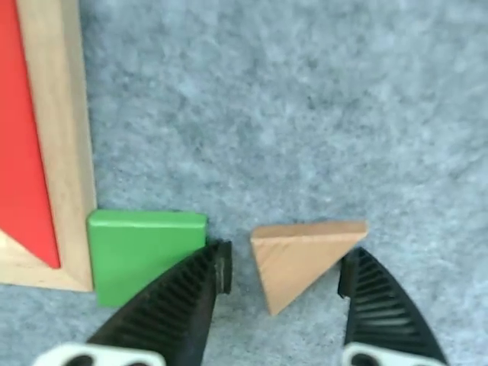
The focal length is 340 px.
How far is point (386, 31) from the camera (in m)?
0.08
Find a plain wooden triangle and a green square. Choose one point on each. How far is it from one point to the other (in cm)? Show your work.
Plain wooden triangle: at (293, 255), depth ≈ 10.9 cm
Green square: at (146, 247), depth ≈ 10.7 cm
Difference across the image ≈ 4.6 cm
Depth difference = 10.9 − 10.7 = 0.2 cm
Total distance = √(difference across the image² + depth difference²) = √(4.6² + 0.2²) = 4.6 cm
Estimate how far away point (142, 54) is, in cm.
8.8
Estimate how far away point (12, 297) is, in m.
0.13
